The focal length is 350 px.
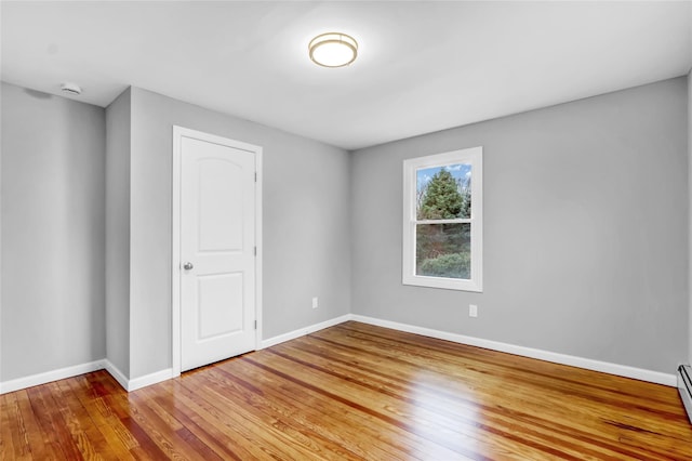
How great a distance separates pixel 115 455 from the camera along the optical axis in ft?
6.48

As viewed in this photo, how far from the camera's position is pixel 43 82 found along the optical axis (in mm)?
2768

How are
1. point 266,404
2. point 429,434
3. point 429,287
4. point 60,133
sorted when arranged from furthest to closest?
point 429,287 → point 60,133 → point 266,404 → point 429,434

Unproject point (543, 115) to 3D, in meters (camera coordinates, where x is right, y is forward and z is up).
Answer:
(1.94, 3.40, 1.13)

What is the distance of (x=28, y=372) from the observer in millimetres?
2854

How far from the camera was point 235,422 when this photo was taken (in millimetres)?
2311

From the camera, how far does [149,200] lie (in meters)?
2.94

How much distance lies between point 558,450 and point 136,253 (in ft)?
10.7

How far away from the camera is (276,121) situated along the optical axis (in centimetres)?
378

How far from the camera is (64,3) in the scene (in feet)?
6.08

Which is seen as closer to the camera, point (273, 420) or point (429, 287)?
point (273, 420)

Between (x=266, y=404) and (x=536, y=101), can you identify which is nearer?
(x=266, y=404)

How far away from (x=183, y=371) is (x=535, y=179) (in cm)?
383

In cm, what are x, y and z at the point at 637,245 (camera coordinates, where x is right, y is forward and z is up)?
(246, 291, -12)

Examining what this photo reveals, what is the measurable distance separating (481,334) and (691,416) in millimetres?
1729

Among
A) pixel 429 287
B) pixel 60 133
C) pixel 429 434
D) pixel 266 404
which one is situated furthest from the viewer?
pixel 429 287

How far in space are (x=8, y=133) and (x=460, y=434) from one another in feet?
13.2

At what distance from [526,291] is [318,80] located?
2.83 meters

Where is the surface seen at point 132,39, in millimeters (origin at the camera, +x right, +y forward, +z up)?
(-1359, 2197, 1215)

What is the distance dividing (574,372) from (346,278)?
9.34 ft

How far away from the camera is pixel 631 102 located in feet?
9.66

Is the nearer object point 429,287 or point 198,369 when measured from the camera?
point 198,369

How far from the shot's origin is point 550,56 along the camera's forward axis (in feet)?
7.97
